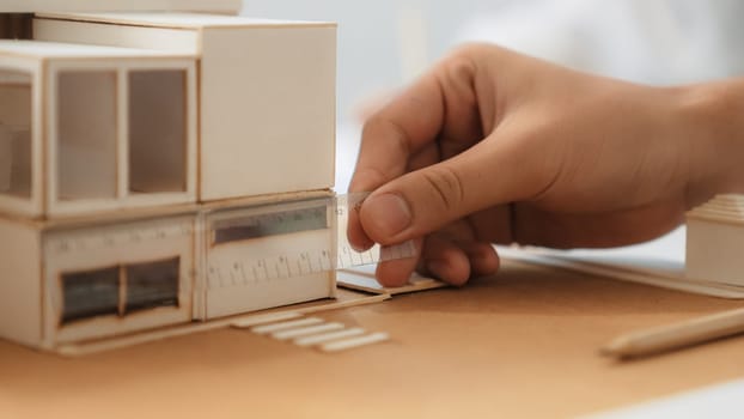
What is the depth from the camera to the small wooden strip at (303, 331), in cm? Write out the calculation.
Opposite edges: (273, 337), (342, 323)
Physical span across the view: about 2.0 cm
Span in pixels = sqrt((342 - 273)^2 + (337 - 323)^2) = 70 px
Focal length: about 2540 px
Distance from the camera = focal length * physical span / span in pixels = 2540 * 2.0 / 70 = 72.6 cm
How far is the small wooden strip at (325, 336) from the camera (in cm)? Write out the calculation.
Opposite edges: (294, 343), (364, 330)
Physical span across the view: about 2.1 cm
Span in pixels = sqrt((364 - 294)^2 + (343 - 330)^2) = 71 px
Distance from the camera = focal length * physical span / span in pixels = 2540 * 2.1 / 71 = 75.1 cm
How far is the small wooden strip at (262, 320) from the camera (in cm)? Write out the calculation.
Opposite edges: (230, 326), (299, 312)
Physical span across the view: about 2.1 cm
Span in pixels = sqrt((299 - 230)^2 + (326 - 312)^2) = 70 px
Distance from the camera = focal length * physical span / span in pixels = 2540 * 2.1 / 70 = 76.2 cm
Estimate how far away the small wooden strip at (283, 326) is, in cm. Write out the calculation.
Opposite edges: (253, 332), (322, 319)
Physical span across the view: about 2.1 cm
Span in pixels = sqrt((322 - 253)^2 + (332 - 319)^2) = 70 px
Distance from the camera = focal length * physical span / span in pixels = 2540 * 2.1 / 70 = 76.2 cm
